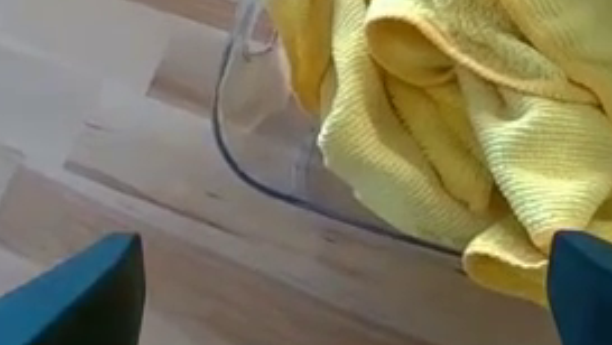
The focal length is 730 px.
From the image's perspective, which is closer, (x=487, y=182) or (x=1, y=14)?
(x=487, y=182)

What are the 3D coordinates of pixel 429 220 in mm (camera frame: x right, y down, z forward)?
(40, 15, 240)

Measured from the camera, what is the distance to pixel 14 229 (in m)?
0.335

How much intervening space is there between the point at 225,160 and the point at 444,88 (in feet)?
0.386

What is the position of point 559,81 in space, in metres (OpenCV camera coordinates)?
(0.077, -0.028, 0.222)

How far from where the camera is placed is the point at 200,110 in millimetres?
342

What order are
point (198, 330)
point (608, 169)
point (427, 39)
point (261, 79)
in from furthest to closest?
point (261, 79) → point (198, 330) → point (427, 39) → point (608, 169)

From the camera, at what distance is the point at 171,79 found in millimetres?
347

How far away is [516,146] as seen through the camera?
0.711ft

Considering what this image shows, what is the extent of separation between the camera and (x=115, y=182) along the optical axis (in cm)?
33.6

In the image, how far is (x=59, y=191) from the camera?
33.8 centimetres

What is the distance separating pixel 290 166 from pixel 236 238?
4.0cm

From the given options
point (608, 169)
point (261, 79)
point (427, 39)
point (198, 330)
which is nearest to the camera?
point (608, 169)

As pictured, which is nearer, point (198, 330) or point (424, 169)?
point (424, 169)

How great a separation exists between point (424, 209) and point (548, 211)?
0.043m

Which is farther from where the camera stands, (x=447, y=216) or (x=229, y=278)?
(x=229, y=278)

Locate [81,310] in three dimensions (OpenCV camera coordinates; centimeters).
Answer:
(-2.5, 1.5, 8.1)

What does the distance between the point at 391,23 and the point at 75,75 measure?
0.184 metres

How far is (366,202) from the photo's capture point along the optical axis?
0.822 feet

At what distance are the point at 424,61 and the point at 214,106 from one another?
12.7 cm

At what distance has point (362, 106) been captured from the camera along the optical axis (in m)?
0.235

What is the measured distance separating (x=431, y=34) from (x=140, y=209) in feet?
0.551

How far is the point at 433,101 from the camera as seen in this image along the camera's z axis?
251 mm
